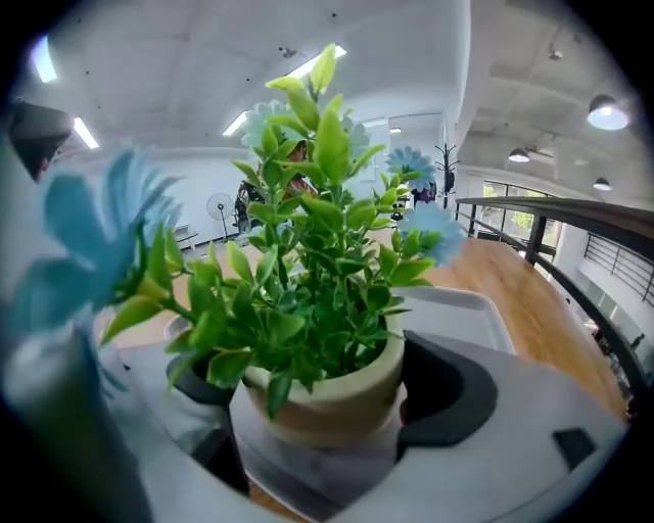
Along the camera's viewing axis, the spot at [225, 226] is 4.4 metres out.
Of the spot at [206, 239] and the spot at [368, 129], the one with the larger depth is the spot at [206, 239].
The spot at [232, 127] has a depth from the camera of 2.5 metres.
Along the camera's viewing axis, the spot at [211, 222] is 4.2 metres out.
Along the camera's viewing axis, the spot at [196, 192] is 3.7 metres out.
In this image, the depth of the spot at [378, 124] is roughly 2.1 metres.
